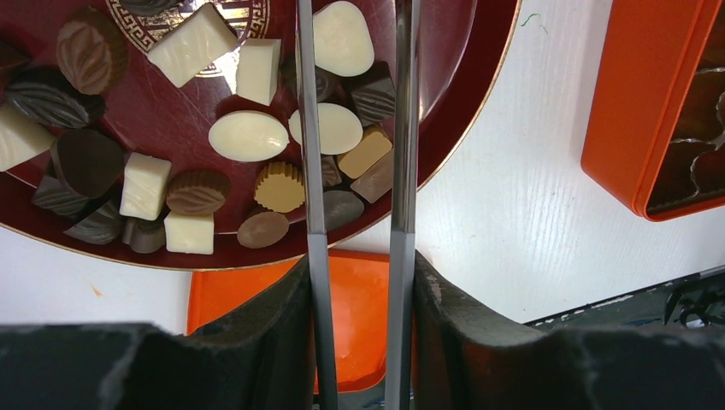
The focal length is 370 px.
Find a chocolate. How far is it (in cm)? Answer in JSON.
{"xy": [41, 93], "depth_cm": 16.5}
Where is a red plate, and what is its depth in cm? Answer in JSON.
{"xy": [159, 119], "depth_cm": 19.5}
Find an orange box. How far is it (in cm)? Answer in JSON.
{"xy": [657, 32], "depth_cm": 18.5}
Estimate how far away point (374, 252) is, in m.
0.29
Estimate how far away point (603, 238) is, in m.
0.33
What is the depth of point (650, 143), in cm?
20.5
